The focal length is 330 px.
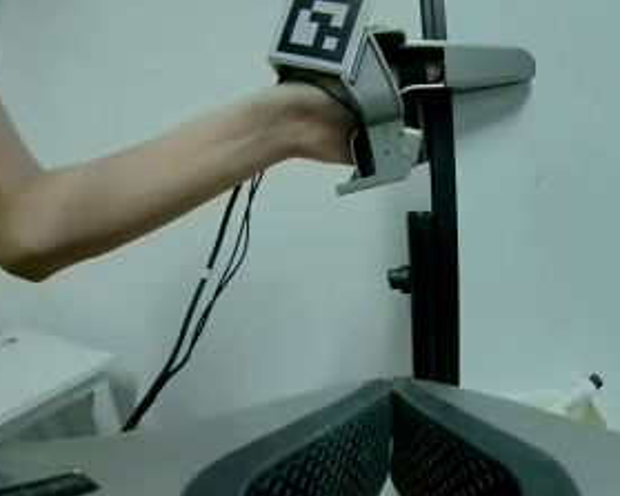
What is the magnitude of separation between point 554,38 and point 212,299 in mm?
870

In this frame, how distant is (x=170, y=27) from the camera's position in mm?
827

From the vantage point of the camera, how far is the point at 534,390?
0.247 metres

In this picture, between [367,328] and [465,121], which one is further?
[367,328]

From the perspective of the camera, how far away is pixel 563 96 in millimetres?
204

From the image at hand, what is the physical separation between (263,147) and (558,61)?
0.253 metres

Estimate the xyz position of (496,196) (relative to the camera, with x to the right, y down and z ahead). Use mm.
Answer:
(144, -39, 233)

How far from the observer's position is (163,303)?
3.041 ft

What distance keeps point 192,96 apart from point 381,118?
2.525 feet

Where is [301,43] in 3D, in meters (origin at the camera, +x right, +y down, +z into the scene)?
(-0.011, -0.139, 0.209)

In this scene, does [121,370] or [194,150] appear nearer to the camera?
[194,150]

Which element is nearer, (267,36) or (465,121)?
(465,121)

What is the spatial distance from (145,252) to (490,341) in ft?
2.947

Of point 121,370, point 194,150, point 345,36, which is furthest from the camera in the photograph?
point 121,370

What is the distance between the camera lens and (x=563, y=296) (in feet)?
0.757

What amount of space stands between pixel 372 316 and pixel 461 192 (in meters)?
0.573

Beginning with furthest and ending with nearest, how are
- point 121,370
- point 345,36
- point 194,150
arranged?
point 121,370 > point 194,150 > point 345,36

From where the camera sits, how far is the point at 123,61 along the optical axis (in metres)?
0.881

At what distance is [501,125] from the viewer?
0.729 feet

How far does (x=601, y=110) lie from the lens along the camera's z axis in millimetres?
196

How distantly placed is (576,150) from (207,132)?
0.294 m

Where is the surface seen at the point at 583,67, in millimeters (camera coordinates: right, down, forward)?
(222, -150, 194)

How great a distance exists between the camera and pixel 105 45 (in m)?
0.896
